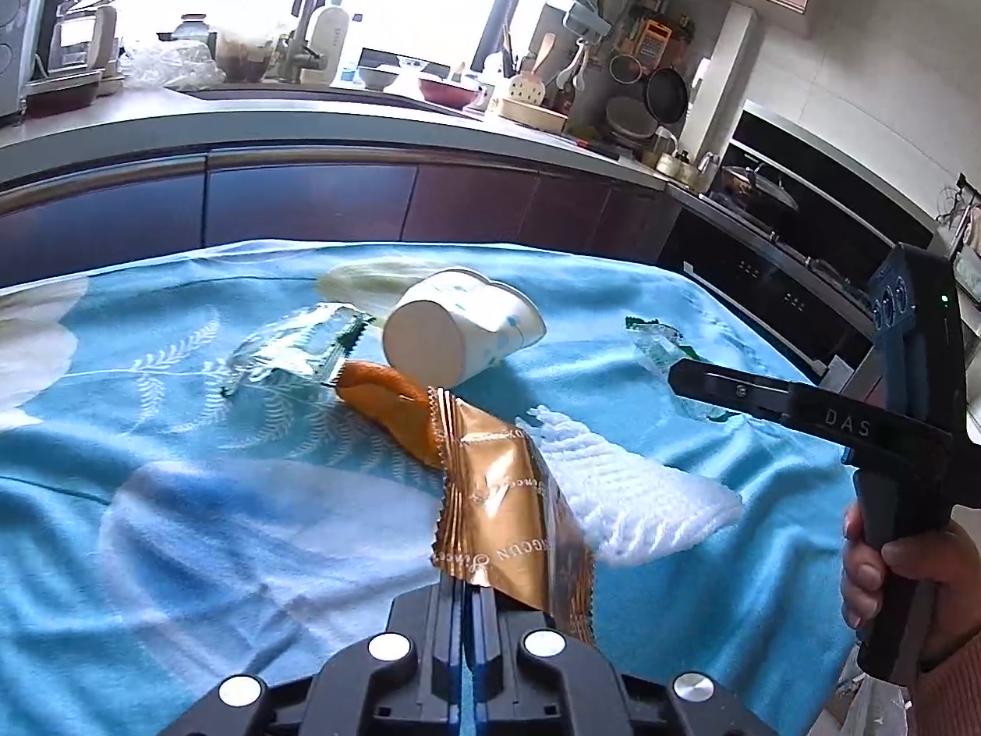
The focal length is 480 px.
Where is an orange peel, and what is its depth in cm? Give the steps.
Pixel: (384, 400)
Endpoints: (382, 428), (417, 384)
Size in pixels = √((417 - 382)² + (428 - 384)²) = 56 px
Physical size ≈ 2.7 cm
Distance from the camera = focal length × physical size / size in pixels = 480 × 2.7 / 56 = 23.1 cm
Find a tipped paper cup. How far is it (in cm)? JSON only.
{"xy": [455, 336], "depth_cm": 23.7}
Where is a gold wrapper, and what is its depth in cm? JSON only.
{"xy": [505, 501], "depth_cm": 11.4}
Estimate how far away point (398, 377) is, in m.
0.228
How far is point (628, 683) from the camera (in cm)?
7.2
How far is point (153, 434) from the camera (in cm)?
18.7
